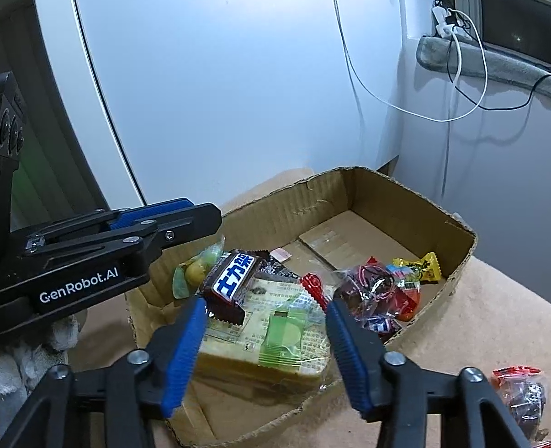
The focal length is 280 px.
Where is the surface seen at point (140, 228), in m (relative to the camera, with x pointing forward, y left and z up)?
(0.119, 0.062, -0.002)

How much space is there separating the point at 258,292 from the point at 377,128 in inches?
19.82

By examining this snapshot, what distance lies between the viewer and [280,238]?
0.945ft

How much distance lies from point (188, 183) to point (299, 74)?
227 millimetres

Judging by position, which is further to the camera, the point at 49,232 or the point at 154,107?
the point at 154,107

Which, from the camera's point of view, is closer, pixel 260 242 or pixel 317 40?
pixel 260 242

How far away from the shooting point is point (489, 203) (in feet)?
1.727

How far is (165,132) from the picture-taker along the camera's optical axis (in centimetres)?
28.9

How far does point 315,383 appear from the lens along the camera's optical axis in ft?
0.507

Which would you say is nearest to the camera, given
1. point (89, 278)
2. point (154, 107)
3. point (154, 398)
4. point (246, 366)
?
point (154, 398)

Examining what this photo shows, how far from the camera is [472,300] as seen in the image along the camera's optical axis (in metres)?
0.208

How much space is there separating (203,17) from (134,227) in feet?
0.881

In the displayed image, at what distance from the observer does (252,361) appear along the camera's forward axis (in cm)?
16.2

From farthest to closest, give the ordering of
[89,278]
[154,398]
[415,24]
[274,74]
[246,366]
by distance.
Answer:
1. [415,24]
2. [274,74]
3. [246,366]
4. [89,278]
5. [154,398]

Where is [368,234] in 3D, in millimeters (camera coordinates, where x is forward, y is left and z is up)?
(289, -99, -11)

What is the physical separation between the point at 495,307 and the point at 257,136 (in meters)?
0.355

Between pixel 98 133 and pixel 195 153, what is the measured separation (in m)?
0.123

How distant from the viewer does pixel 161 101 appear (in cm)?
26.8

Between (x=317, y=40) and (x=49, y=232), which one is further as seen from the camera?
(x=317, y=40)

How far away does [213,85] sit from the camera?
0.300 meters

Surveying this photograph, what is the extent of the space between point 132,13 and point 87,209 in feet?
1.004

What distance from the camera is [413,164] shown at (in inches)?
26.29

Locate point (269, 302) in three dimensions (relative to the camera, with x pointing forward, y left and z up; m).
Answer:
(0.199, 0.004, -0.057)
